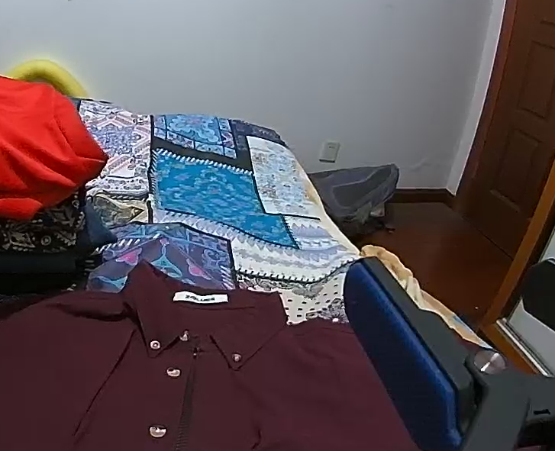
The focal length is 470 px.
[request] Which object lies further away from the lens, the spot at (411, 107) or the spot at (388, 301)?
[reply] Between the spot at (411, 107) and the spot at (388, 301), the one lying at greater depth is the spot at (411, 107).
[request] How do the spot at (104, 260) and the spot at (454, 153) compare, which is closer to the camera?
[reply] Comparing how far the spot at (104, 260) and the spot at (454, 153) are from the camera, the nearer is the spot at (104, 260).
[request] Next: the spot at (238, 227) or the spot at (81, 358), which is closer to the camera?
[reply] The nearer to the camera, of the spot at (238, 227) and the spot at (81, 358), is the spot at (81, 358).
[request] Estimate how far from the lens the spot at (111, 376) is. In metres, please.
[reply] From where the picture was taken, the spot at (111, 376) is about 0.398m away.
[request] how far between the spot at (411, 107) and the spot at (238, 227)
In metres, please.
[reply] The segment joining the spot at (411, 107) and the spot at (238, 227) has a length of 1.658m.
